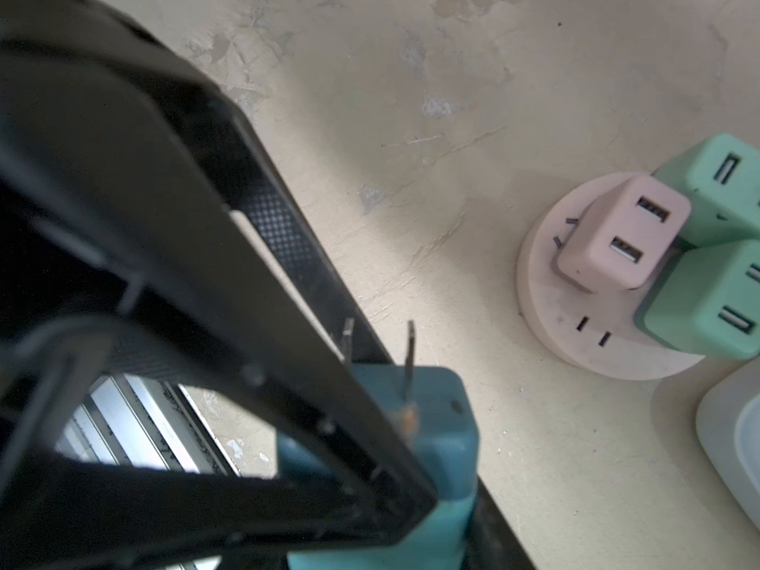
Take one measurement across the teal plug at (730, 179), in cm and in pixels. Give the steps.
Actual size ≈ 4.1 cm
Edges: (712, 136), (757, 239)
Apparent size = √((757 - 712)² + (239 - 136)²) = 112 px
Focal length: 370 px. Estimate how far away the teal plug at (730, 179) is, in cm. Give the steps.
Distance from the camera = focal length × actual size / apparent size = 370 × 4.1 / 112 = 13.5 cm
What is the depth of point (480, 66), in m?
0.234
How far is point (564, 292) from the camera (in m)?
0.191
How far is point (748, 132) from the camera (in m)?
0.208
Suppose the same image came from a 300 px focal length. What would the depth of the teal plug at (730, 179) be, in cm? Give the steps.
Distance from the camera = focal length × actual size / apparent size = 300 × 4.1 / 112 = 11.0 cm
